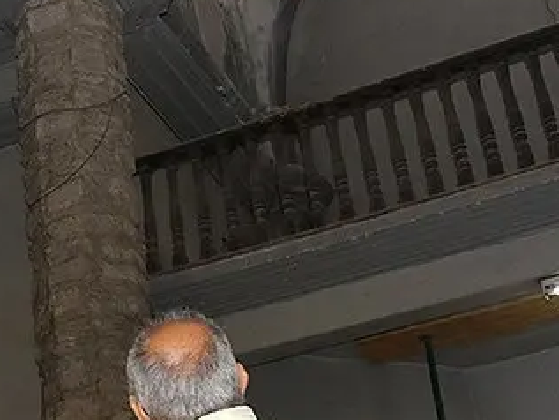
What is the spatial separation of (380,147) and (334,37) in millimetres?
1327

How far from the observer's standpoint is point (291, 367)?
1091 cm

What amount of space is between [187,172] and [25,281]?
290cm

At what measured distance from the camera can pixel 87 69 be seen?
8196 millimetres

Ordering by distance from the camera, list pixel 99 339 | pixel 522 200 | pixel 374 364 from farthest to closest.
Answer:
pixel 374 364 > pixel 522 200 > pixel 99 339

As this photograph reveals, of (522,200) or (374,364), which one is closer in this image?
(522,200)

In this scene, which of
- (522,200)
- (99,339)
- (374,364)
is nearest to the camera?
(99,339)

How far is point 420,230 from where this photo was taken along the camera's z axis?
349 inches

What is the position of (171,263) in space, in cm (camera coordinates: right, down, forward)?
(-74, 37, 964)

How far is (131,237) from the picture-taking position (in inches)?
309

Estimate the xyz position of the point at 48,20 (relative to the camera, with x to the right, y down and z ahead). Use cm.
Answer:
(-142, -117, 850)

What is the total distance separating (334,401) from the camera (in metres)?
11.1

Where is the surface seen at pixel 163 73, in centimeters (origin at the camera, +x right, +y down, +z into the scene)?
(-90, -106, 1077)

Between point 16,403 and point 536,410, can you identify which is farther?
point 536,410

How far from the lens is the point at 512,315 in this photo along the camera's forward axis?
10.3m

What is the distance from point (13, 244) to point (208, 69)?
246cm

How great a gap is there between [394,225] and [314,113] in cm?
114

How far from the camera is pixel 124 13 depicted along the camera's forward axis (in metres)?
9.23

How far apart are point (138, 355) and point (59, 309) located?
4.82 m

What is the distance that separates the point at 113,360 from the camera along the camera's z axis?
7324mm

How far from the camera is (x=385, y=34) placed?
12.9 m

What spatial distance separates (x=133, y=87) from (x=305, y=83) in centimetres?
280
